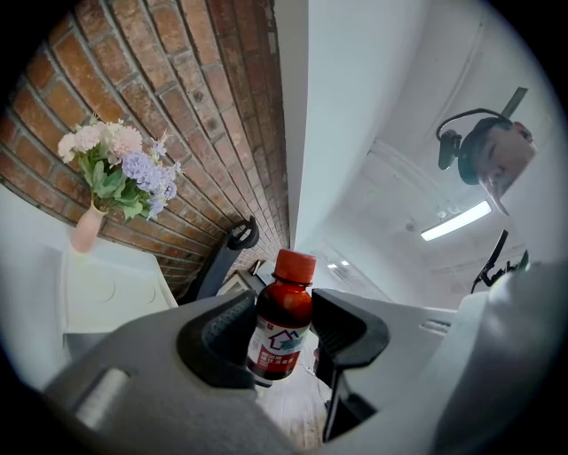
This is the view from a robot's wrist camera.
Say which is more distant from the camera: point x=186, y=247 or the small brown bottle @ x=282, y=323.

point x=186, y=247

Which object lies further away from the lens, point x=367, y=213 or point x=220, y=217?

point x=367, y=213

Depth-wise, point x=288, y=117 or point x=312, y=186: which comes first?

point x=288, y=117

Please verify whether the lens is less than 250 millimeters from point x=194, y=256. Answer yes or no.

no

